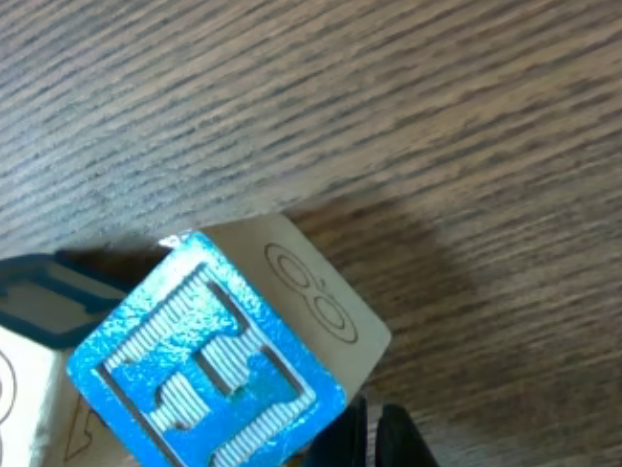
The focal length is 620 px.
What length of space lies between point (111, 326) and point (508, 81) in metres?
0.07

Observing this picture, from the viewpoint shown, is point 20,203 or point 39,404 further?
point 20,203

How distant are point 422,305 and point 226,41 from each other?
57 millimetres

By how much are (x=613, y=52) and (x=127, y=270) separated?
92 millimetres

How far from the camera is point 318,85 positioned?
0.10m

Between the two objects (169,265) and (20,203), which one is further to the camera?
(20,203)

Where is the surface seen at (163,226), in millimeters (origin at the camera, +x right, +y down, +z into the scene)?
(-27, -1, 117)

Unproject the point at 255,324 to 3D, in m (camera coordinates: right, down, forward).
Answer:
(-0.007, 0.011, 0.080)

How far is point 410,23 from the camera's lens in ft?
0.32

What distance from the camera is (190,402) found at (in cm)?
8.4

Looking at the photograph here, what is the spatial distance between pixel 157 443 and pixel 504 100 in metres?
0.07

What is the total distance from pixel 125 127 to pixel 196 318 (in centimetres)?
5.0

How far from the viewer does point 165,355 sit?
84 millimetres

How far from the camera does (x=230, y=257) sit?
8.1cm

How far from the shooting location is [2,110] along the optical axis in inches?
4.93

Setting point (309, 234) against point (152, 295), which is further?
point (309, 234)

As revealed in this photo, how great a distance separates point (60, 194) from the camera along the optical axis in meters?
0.12

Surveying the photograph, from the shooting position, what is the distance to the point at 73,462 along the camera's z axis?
0.10 meters

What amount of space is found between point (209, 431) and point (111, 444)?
35 millimetres

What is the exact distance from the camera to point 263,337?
0.261 feet

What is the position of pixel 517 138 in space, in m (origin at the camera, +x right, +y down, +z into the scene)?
(0.033, -0.015, 0.095)
